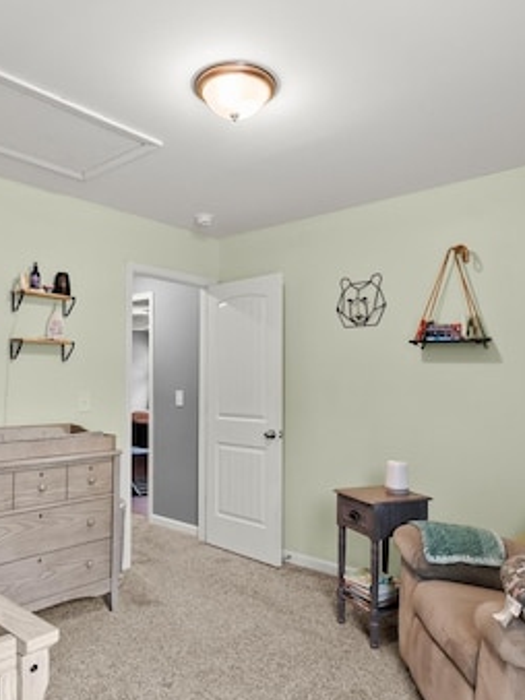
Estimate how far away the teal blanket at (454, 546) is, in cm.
227.7
